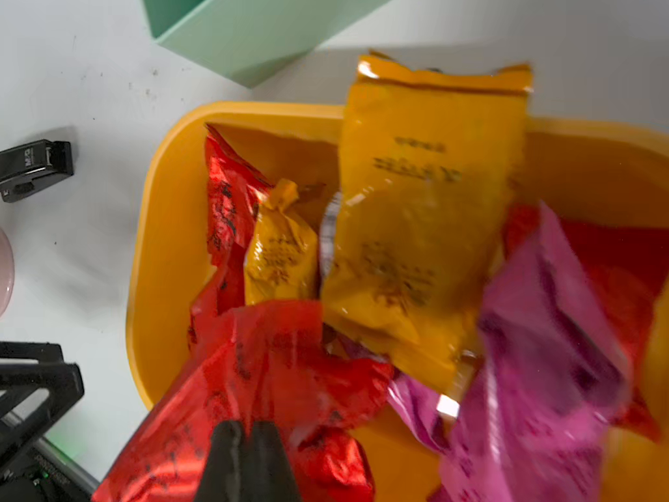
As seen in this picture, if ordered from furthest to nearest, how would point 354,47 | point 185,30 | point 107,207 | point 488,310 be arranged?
point 107,207
point 354,47
point 185,30
point 488,310

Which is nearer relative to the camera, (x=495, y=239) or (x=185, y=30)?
(x=495, y=239)

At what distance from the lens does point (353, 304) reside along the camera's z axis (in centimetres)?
17.3

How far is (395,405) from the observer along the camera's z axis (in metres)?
0.20

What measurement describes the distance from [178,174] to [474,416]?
0.583ft

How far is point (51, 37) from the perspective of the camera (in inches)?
13.09

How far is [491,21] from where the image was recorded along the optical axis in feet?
0.75

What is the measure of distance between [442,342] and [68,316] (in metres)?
0.30

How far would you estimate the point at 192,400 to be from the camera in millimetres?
96

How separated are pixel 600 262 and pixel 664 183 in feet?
0.11

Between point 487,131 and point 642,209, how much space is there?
0.236 feet

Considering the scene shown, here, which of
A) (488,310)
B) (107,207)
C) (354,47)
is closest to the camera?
(488,310)

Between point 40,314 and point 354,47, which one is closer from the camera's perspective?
point 354,47

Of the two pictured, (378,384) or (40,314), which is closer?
(378,384)

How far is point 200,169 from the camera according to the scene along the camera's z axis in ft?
0.80

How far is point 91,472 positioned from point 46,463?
0.164 feet

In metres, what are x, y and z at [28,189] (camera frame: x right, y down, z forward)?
(-0.270, -0.049, 0.337)

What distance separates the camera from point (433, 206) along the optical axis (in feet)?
0.51

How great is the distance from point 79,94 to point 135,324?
0.21 metres

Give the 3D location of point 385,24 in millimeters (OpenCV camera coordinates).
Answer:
(27, -117, 243)

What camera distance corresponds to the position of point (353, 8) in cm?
23.6

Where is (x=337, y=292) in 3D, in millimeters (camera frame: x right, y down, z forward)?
(0, 14, 175)

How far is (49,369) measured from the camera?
17.8cm
